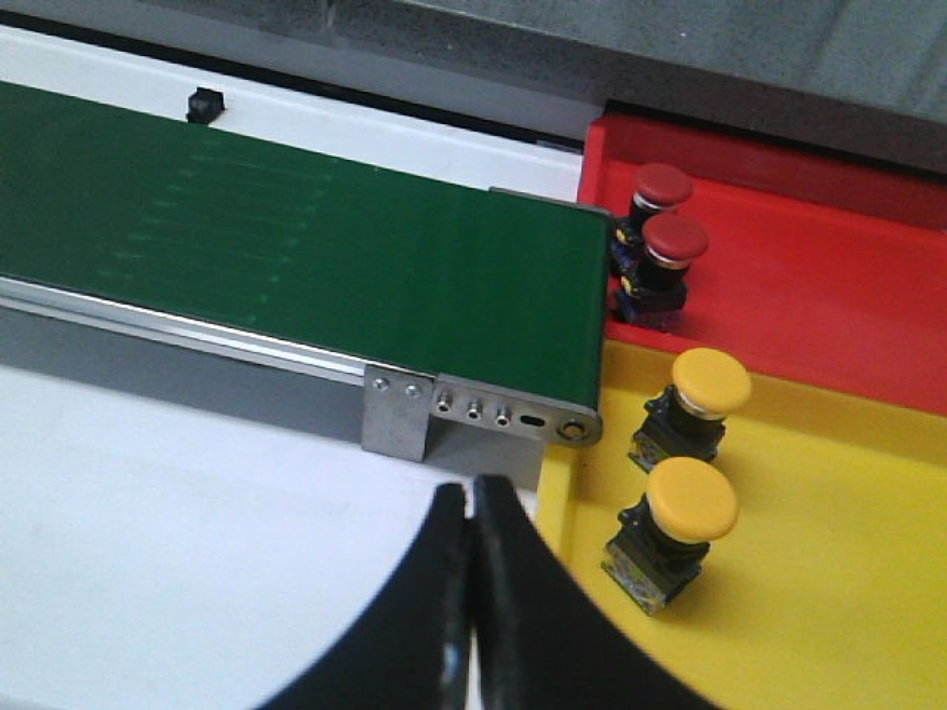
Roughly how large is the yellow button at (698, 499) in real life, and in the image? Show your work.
Real size ≈ 3.5 cm
Edges: (648, 499), (736, 499)
Apparent size = 736 - 648 = 88 px
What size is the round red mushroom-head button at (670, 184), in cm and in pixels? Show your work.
Real size ≈ 3.5 cm
Edges: (635, 184), (691, 184)
Apparent size = 691 - 635 = 56 px
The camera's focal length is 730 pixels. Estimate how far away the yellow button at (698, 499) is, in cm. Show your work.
Distance = focal length * real size / apparent size = 730 * 3.5 / 88 = 29.0 cm
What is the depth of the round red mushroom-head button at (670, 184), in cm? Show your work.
Distance = focal length * real size / apparent size = 730 * 3.5 / 56 = 45.6 cm
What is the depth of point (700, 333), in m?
0.47
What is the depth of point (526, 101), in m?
0.59
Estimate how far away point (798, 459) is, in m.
0.41
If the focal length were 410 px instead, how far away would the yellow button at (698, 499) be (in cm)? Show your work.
Distance = focal length * real size / apparent size = 410 * 3.5 / 88 = 16.3 cm
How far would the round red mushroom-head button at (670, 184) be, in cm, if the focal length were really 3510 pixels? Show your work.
Distance = focal length * real size / apparent size = 3510 * 3.5 / 56 = 219.4 cm
